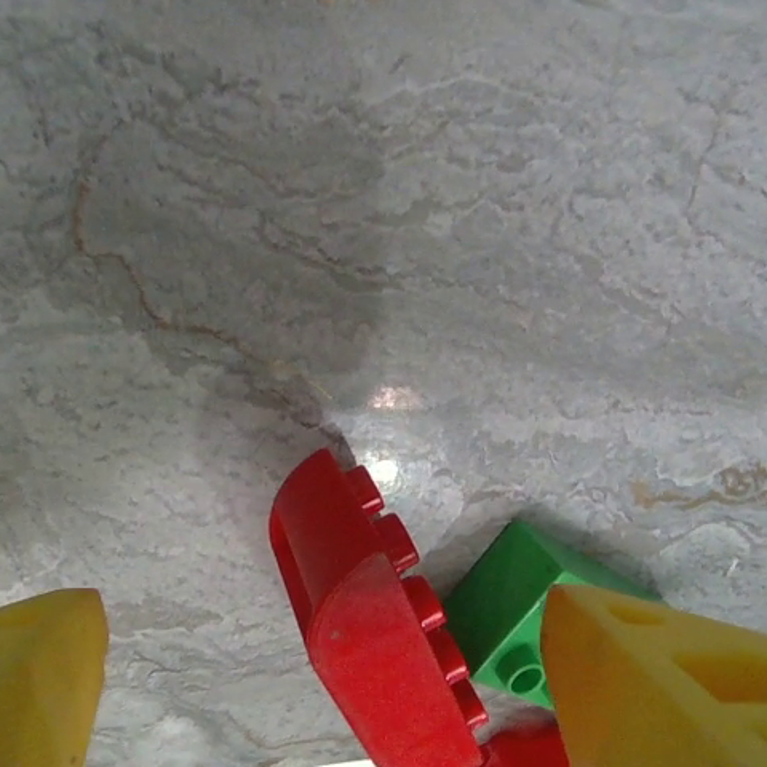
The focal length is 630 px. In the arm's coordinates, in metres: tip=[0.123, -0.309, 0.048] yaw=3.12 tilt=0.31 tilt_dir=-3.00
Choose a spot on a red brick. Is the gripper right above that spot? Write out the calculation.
Red brick: at (355, 615)
Going straight down, the gripper lands at: (309, 595)
Offset right in the image ≈ 0.007 m
Offset up in the image ≈ -0.003 m
Image right, in the arm's axes = (cos(yaw), sin(yaw)) = (cos(3.12), sin(3.12)) = (-1.000, 0.022)
Image up, in the arm's axes = (-sin(yaw), cos(yaw)) = (-0.022, -1.000)
Move = offset right × image right + offset up × image up = 0.007 × (-1.000, 0.022) + (-0.003) × (-0.022, -1.000) = (-0.007, 0.003) m
Goal = tip + move = (0.123, -0.309) + (-0.007, 0.003) = (0.116, -0.306) m
Length of the move = √((-0.007)² + 0.003²) = 0.008 m
Lined up (within 0.02 m)? 0.008 < 0.02, so yes
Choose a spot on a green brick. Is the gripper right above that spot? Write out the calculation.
Green brick: at (531, 608)
Going straight down, the gripper lands at: (309, 595)
Offset right in the image ≈ 0.052 m
Offset up in the image ≈ -0.025 m
Image right, in the arm's axes = (cos(yaw), sin(yaw)) = (cos(3.12), sin(3.12)) = (-1.000, 0.022)
Image up, in the arm's axes = (-sin(yaw), cos(yaw)) = (-0.022, -1.000)
Move = offset right × image right + offset up × image up = 0.052 × (-1.000, 0.022) + (-0.025) × (-0.022, -1.000) = (-0.051, 0.026) m
Goal = tip + move = (0.123, -0.309) + (-0.051, 0.026) = (0.072, -0.283) m
Length of the move = √((-0.051)² + 0.026²) = 0.057 m
Lined up (within 0.02 m)? 0.057 ≥ 0.02, so no
